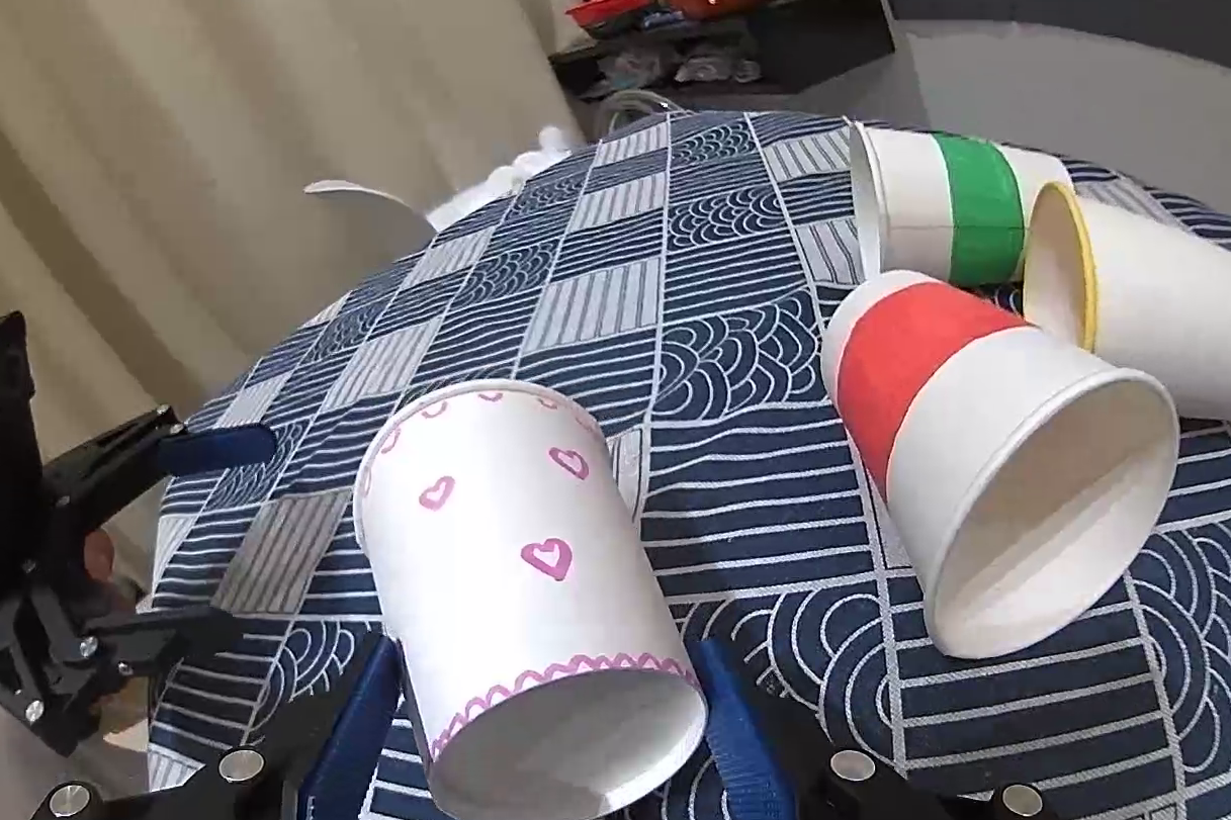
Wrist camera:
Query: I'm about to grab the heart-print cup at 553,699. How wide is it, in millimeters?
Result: 49 millimeters.
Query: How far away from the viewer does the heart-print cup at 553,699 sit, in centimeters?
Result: 9.5 centimeters.
